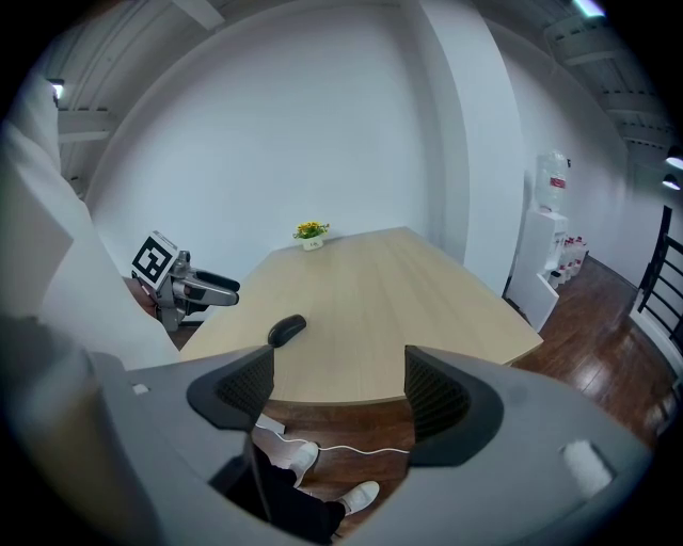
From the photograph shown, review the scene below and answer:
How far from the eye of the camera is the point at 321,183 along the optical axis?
95.5 cm

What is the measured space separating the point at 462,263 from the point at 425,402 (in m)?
1.186

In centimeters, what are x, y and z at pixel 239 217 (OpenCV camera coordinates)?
(-75.5, -39.5, 103.8)

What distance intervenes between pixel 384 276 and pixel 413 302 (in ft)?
0.538

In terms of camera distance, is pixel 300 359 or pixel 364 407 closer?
pixel 364 407

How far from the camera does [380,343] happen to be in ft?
1.075

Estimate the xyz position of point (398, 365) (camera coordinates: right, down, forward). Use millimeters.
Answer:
(108, 182, 275)

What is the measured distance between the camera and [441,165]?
34.45 inches

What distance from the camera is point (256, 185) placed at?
942 mm

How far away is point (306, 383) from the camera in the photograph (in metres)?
0.274

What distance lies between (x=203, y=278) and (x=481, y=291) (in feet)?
2.270

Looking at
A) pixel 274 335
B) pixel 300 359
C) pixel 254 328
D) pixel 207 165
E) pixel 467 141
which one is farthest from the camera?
pixel 207 165

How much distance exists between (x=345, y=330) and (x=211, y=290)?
29.7 centimetres

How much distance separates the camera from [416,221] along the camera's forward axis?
3.478 feet

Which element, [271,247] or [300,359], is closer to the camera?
[300,359]

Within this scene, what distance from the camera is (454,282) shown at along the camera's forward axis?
450 mm

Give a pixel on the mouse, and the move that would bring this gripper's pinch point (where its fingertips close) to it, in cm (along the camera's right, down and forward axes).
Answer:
(286, 330), offset (-13.3, 9.7, 27.3)

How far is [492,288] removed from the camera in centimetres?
104.4
